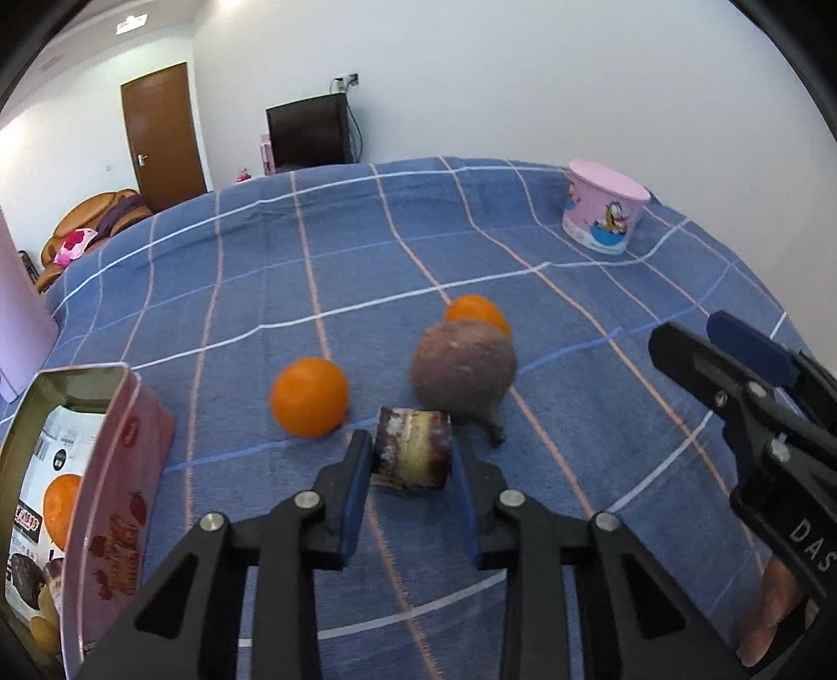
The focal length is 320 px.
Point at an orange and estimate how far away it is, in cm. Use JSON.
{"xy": [309, 395], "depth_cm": 13.5}
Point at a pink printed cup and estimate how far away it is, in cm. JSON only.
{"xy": [606, 201], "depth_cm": 25.5}
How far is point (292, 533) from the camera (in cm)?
6.3
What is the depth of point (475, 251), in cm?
27.6
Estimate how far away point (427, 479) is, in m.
0.110
